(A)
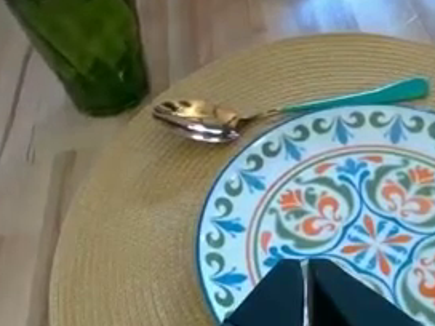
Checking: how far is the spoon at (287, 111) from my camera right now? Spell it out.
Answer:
Thirty-seven centimetres
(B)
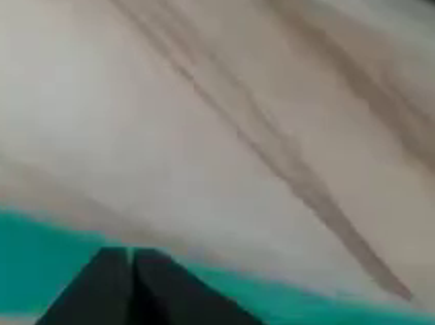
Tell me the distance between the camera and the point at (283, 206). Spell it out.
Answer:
Thirteen centimetres
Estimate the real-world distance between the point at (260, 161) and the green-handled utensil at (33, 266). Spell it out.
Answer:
Five centimetres
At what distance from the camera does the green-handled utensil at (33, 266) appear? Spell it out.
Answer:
Twelve centimetres
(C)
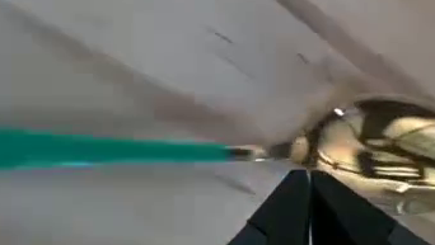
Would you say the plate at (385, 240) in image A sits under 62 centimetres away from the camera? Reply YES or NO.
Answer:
YES
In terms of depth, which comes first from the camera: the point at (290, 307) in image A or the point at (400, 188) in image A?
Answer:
The point at (290, 307) in image A
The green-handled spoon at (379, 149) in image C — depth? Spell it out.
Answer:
Fifteen centimetres
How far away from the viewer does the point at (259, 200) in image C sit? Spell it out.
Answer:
Fourteen centimetres
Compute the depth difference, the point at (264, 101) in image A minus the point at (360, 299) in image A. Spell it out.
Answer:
Thirty centimetres
